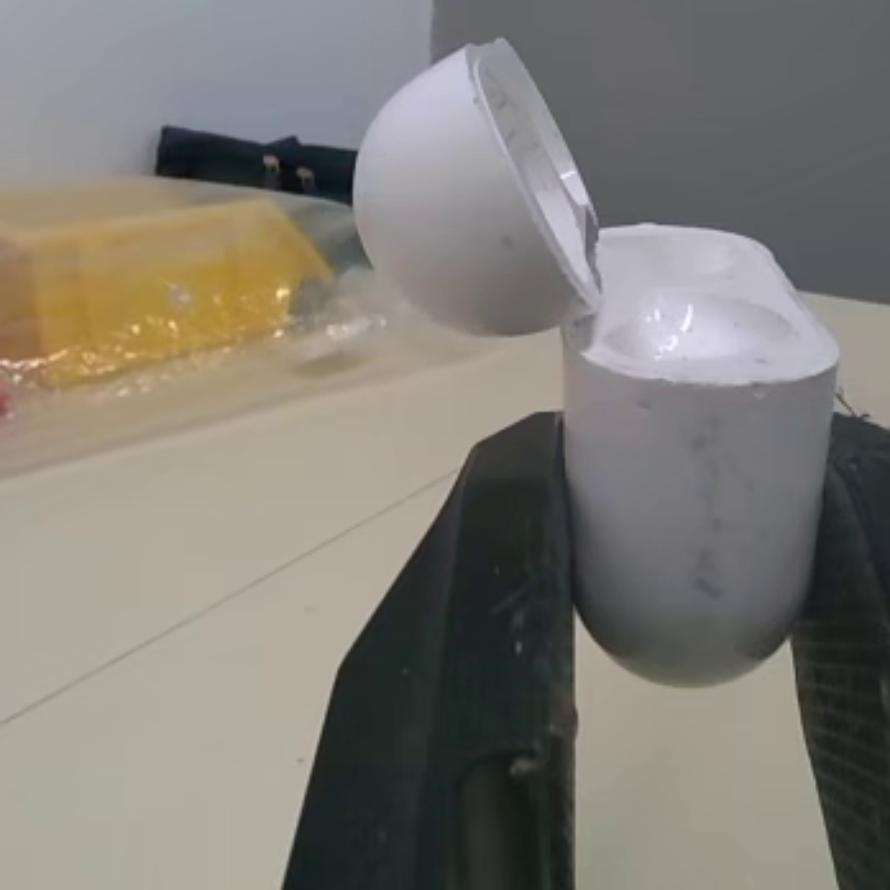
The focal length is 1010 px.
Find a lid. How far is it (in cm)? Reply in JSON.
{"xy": [469, 190], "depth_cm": 7.2}
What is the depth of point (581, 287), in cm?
7.6
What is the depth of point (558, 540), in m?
0.073
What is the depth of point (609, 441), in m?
0.072
